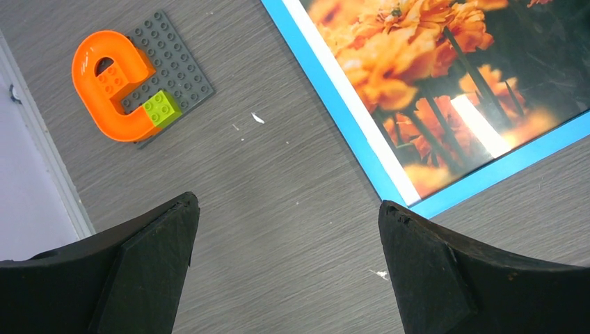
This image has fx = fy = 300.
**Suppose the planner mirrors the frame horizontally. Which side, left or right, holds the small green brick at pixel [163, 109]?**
right

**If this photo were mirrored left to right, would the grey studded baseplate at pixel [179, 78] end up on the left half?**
no

